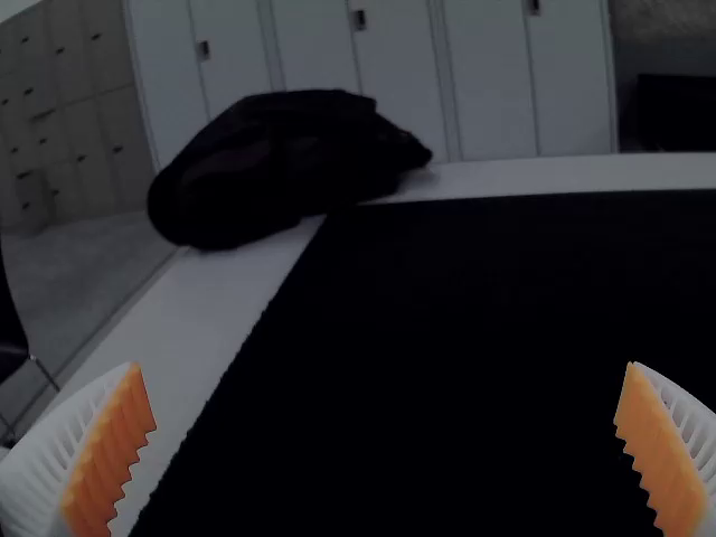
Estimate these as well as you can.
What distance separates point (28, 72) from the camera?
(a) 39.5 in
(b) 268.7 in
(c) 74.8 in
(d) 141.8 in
(d)
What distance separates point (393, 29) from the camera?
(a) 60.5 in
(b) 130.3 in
(b)
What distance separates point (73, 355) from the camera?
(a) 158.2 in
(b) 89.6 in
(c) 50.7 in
(b)
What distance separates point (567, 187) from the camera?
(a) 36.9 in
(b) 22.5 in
(a)
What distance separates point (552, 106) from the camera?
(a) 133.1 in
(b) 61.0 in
(a)
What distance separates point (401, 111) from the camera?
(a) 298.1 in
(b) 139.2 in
(b)
